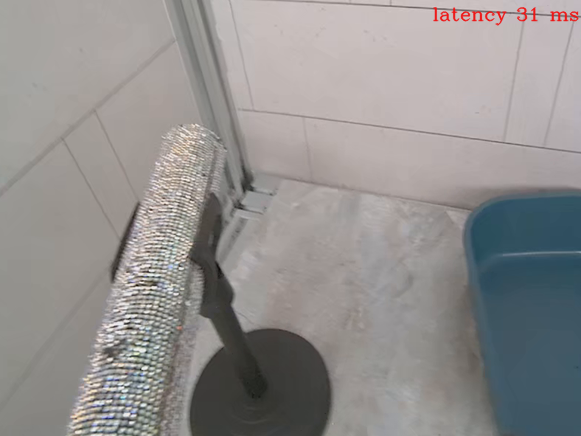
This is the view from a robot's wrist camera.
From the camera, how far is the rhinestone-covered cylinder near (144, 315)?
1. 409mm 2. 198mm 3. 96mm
2.
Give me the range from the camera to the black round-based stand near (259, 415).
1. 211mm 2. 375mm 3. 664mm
2.
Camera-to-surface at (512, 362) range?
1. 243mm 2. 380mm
2.
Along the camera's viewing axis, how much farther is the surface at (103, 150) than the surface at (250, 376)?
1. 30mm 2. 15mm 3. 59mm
3.
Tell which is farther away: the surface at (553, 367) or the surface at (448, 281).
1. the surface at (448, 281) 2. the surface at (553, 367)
1.
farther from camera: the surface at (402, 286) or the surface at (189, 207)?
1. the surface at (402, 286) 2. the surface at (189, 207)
1.
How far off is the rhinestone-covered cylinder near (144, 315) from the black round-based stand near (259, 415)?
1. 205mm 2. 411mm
1.
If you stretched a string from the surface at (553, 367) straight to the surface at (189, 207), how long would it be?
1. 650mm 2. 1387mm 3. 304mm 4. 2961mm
3.
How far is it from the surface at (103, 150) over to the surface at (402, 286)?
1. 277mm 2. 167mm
1.
